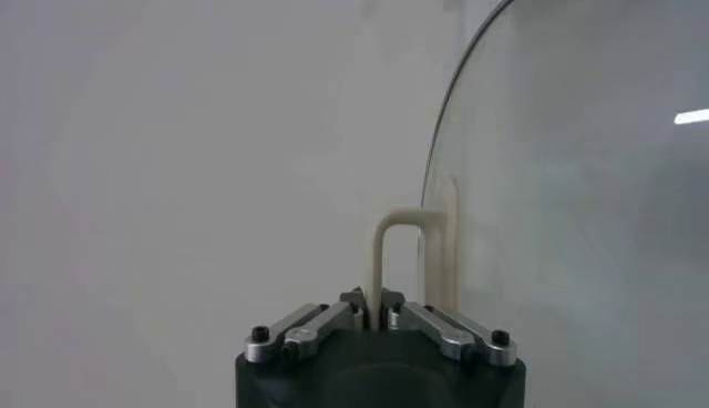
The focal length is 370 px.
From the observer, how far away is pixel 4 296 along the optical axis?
1.785 ft

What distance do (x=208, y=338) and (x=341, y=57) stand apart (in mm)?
482

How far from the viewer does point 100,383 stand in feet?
1.848

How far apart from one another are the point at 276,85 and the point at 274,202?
17.6 centimetres

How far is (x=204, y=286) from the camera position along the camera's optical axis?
0.563 metres

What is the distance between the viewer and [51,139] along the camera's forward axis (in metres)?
0.532

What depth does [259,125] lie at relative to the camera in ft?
1.812

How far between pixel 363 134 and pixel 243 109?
0.187 metres

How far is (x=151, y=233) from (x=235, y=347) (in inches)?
8.63

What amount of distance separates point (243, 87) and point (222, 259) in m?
0.265

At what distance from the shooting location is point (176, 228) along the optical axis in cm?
55.4

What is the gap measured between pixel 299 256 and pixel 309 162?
147 millimetres

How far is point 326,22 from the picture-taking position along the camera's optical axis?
1.801 ft

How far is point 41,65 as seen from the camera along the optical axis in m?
0.523

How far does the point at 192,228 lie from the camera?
0.556 metres

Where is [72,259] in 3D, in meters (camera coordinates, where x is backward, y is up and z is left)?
(-0.547, -0.082, 0.431)

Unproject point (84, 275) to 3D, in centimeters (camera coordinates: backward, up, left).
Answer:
(-55.0, -10.7, 41.4)

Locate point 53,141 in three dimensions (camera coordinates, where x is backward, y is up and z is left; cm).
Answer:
(-53.3, 9.5, 44.7)
